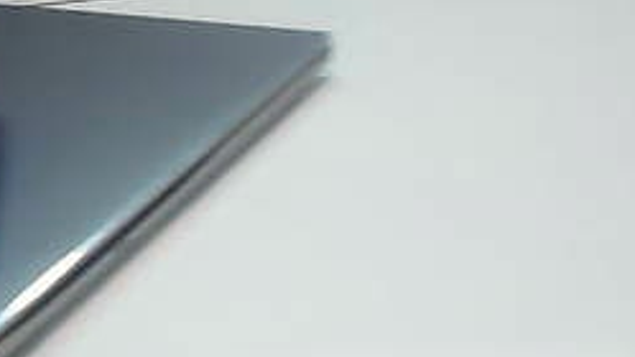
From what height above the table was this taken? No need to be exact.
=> 0.22 m
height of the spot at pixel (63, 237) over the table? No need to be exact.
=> 0.02 m
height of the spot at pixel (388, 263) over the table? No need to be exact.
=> 0.00 m
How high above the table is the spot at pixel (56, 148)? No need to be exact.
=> 0.02 m
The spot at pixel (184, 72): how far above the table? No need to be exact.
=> 0.02 m
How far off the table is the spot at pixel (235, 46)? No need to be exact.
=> 0.02 m
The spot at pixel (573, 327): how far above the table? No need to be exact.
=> 0.00 m
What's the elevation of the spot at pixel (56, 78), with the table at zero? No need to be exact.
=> 0.02 m
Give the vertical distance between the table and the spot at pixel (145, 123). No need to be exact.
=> 0.02 m
